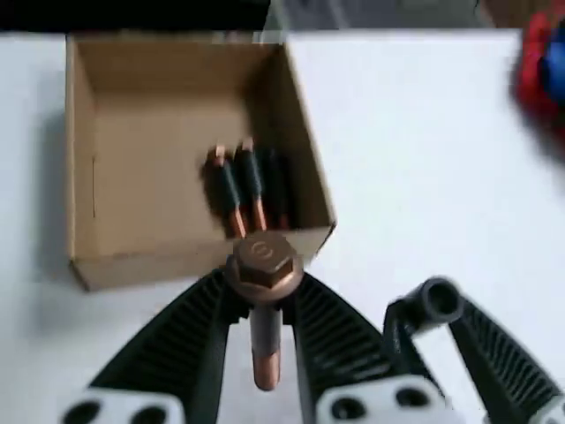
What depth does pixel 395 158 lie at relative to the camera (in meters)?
0.35

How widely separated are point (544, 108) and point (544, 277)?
18.9 cm

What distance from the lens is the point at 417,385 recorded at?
7.7cm

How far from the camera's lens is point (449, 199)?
13.56 inches

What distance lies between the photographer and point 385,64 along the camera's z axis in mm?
411

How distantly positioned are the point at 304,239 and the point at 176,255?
0.08 meters

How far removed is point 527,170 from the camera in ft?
1.24

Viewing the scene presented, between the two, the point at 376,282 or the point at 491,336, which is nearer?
the point at 491,336

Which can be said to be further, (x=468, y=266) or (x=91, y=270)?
(x=468, y=266)

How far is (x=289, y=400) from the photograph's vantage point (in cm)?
24.2

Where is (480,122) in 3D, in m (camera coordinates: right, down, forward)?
(0.196, -0.089, 0.398)

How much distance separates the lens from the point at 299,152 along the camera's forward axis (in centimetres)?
29.1

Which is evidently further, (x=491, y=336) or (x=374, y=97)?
(x=374, y=97)

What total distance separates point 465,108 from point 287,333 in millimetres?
295

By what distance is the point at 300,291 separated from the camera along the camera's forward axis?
11.7cm

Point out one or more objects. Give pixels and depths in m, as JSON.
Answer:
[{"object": "cardboard box", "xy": [84, 160], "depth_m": 0.260}, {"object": "bolt", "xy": [266, 354], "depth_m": 0.137}]

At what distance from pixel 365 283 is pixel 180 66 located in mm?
218

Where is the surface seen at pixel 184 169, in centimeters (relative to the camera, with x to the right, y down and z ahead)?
(-7.5, -3.3, 30.4)
